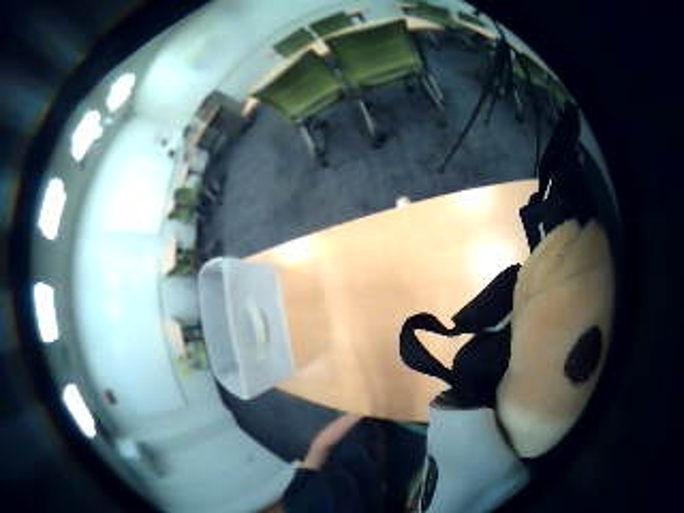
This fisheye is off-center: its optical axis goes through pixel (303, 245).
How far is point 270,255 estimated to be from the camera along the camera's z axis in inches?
18.83

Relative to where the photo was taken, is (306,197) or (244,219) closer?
(306,197)

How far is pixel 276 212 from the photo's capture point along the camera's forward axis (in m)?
1.53

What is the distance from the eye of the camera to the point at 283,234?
4.703ft

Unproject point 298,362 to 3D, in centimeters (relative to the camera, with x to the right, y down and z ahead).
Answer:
(-1.6, 31.0, 38.1)

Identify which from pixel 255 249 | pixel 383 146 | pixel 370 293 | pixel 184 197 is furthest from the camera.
pixel 184 197

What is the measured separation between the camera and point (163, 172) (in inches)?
90.03

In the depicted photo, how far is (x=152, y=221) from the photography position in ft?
6.69

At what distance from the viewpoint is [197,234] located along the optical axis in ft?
8.68

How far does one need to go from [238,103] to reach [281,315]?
3.38 m

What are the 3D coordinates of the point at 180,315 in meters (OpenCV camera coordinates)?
(-1.873, 1.061, 2.019)

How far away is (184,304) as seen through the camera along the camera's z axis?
2121mm

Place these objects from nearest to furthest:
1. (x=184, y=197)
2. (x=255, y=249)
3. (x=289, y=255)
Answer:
(x=289, y=255) < (x=255, y=249) < (x=184, y=197)

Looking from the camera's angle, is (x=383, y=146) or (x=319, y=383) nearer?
(x=319, y=383)

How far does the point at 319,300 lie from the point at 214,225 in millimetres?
2413

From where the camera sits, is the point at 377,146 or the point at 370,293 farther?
the point at 377,146

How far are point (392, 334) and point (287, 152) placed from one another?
1792 millimetres

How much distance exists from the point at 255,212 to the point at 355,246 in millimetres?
1583

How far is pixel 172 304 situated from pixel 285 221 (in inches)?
85.95

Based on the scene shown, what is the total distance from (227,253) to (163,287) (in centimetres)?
125.2

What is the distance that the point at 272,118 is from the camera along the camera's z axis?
76.82 inches

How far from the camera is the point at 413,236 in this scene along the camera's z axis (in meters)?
0.26

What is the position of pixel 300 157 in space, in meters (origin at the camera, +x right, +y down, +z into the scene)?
(-0.036, -0.850, 1.470)
